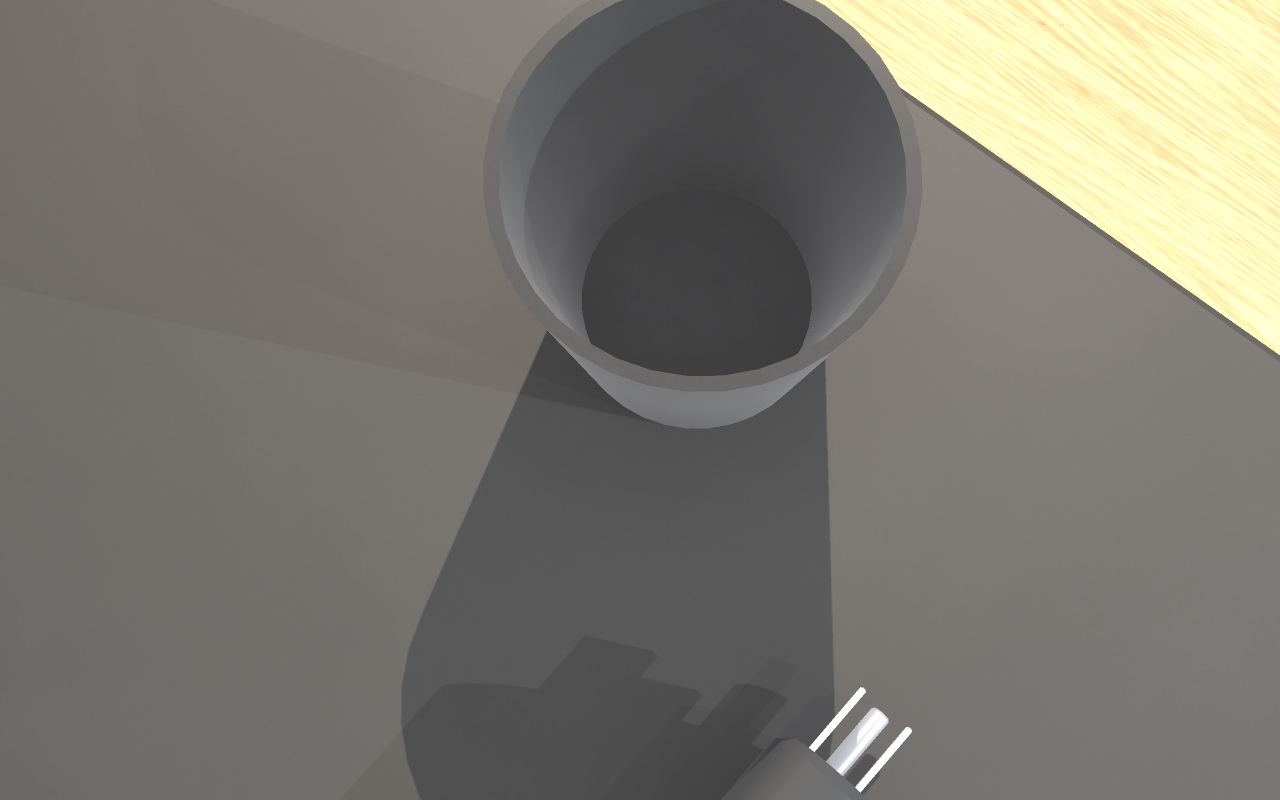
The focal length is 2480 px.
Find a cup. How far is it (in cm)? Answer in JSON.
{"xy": [702, 196], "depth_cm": 56.8}
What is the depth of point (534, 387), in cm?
56.4
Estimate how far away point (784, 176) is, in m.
0.545
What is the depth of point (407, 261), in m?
0.570
